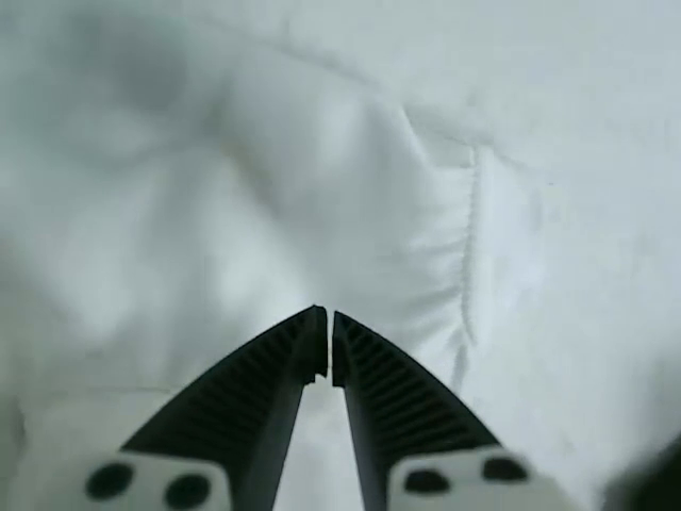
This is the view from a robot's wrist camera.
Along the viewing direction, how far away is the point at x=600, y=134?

approx. 17.0 cm

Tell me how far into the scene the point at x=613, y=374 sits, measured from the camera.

approx. 18.3 cm

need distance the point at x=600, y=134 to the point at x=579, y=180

approx. 1.7 cm

